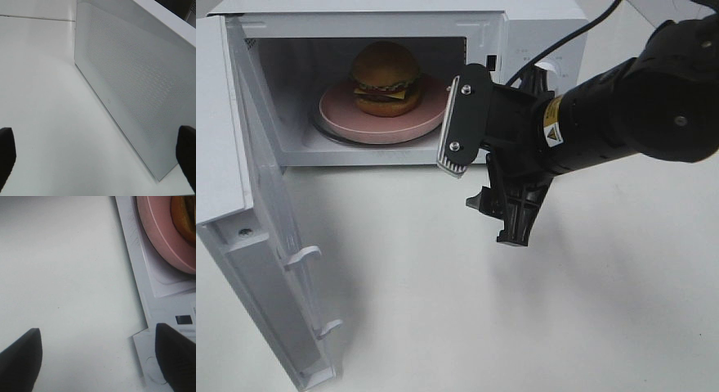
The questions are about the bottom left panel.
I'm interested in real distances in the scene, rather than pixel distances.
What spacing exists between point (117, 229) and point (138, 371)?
22.9 cm

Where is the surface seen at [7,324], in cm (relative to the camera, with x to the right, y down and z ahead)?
(-10.0, 3.4, 22.7)

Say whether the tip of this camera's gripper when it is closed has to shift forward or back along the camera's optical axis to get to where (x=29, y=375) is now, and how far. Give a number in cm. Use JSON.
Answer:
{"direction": "back", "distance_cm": 2.1}

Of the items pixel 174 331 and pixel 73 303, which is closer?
pixel 174 331

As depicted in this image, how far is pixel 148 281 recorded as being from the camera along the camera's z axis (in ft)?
0.968

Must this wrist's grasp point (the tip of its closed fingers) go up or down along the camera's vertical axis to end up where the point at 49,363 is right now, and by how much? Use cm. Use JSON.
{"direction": "down", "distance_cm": 4.8}

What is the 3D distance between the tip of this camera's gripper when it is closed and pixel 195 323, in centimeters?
14.5

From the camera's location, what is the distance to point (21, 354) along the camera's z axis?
0.287 feet

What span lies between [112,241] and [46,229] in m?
0.109

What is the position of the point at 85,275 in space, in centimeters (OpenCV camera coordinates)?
(-1.7, -2.6, 29.1)

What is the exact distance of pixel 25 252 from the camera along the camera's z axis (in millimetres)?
251

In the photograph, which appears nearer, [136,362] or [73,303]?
[73,303]

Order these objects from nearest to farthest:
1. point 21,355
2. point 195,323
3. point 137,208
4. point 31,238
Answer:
point 21,355, point 195,323, point 31,238, point 137,208

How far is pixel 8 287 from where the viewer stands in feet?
0.770

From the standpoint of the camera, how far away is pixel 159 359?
0.118 metres

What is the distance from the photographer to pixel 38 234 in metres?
0.264

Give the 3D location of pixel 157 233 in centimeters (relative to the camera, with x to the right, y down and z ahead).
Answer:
(7.6, -7.9, 26.1)

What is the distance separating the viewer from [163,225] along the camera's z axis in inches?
12.56

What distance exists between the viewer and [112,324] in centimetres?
30.6

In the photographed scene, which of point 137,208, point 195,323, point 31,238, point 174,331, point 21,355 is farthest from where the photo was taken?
point 137,208

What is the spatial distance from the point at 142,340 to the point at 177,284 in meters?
0.112

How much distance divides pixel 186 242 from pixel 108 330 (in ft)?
0.644

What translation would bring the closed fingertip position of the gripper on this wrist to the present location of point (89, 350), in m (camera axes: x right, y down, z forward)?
(-0.015, 0.041, 0.161)

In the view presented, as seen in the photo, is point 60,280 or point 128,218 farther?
point 128,218

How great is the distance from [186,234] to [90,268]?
0.166 m

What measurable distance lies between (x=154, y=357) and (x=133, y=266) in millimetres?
133

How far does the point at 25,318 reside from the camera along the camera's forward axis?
0.784 feet
